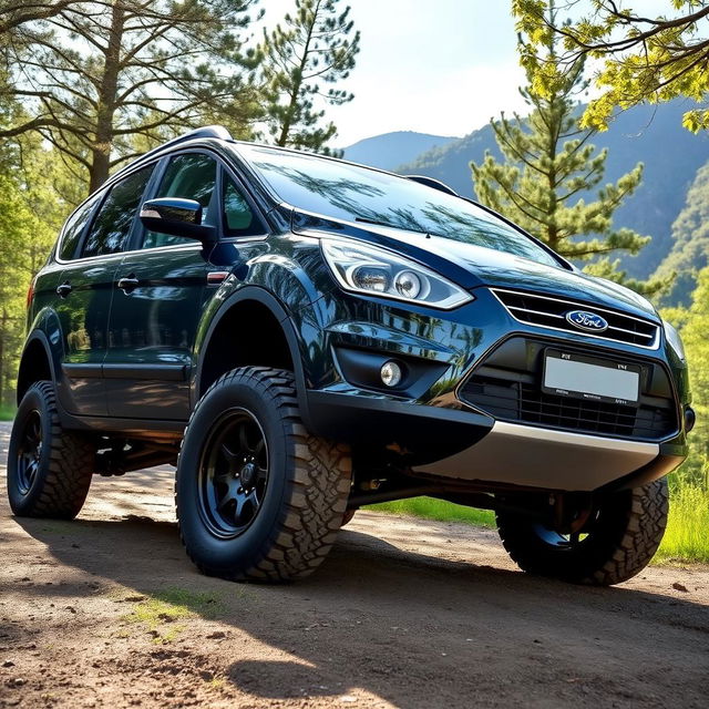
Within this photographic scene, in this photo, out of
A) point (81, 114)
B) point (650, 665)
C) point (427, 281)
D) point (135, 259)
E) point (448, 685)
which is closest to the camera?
point (448, 685)

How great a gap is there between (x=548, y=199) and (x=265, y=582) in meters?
22.8

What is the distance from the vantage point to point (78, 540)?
15.5 feet

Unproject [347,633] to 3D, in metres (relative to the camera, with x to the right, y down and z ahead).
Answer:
(-0.02, 0.82, 2.85)

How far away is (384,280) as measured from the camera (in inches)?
137

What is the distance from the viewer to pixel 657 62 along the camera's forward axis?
29.7ft

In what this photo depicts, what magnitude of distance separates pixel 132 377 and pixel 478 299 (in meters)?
2.02

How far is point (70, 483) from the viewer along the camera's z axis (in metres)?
5.47

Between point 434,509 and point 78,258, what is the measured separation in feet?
13.2

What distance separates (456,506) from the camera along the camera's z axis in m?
8.80

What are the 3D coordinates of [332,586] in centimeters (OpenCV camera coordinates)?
(-8, 90, 374)

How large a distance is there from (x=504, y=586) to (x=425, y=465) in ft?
3.62

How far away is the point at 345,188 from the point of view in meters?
4.56

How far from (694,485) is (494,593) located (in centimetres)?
533

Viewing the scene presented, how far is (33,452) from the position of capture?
232 inches

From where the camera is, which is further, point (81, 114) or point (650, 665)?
point (81, 114)

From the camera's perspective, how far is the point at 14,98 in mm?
17891

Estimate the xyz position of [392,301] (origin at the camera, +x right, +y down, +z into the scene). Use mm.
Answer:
(135, -185, 3398)

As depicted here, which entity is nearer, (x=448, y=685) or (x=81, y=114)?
(x=448, y=685)

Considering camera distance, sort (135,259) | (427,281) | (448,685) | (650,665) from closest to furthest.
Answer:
(448,685)
(650,665)
(427,281)
(135,259)

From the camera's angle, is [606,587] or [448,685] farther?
[606,587]

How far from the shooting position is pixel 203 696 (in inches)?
89.6

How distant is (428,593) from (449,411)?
2.96 ft
